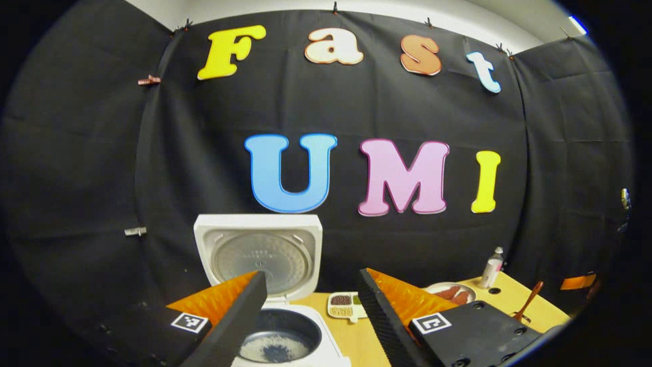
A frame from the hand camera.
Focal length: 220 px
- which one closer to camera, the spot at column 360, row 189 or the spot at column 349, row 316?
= spot at column 349, row 316
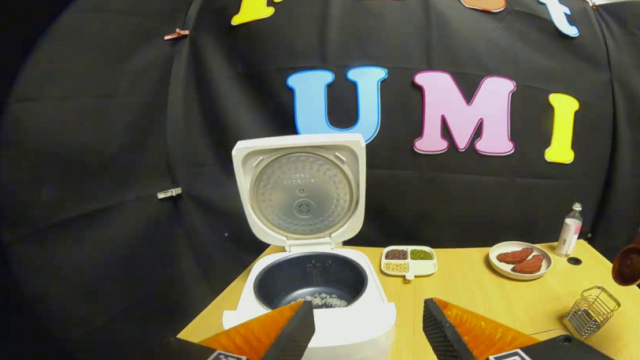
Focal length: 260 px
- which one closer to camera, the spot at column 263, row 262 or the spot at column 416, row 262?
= spot at column 263, row 262
